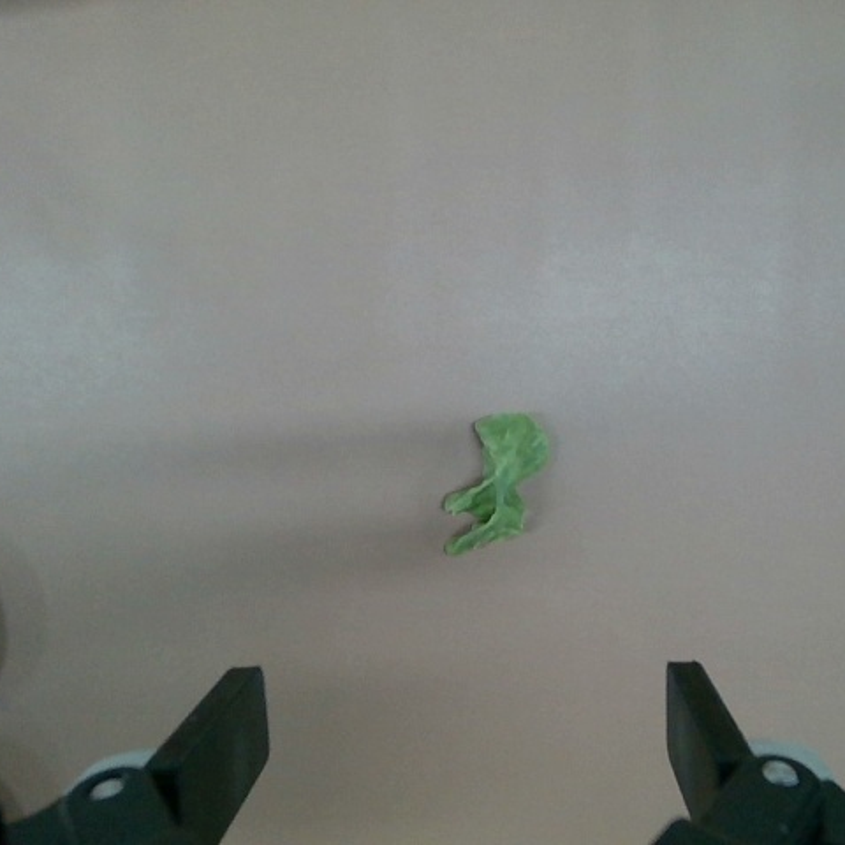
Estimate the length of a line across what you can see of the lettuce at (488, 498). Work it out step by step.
Actual size ≈ 12.1 cm
Endpoints: (471, 548), (519, 414)
Size in pixels = √((519 − 471)² + (548 − 414)²) = 142 px
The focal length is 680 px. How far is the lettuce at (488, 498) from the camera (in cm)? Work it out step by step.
Distance = focal length × actual size / size in pixels = 680 × 12.1 / 142 = 57.9 cm
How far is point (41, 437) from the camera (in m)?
0.58
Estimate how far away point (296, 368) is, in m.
0.57
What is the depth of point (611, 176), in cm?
55.4
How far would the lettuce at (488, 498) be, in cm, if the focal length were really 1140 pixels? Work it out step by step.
Distance = focal length × actual size / size in pixels = 1140 × 12.1 / 142 = 97.1 cm
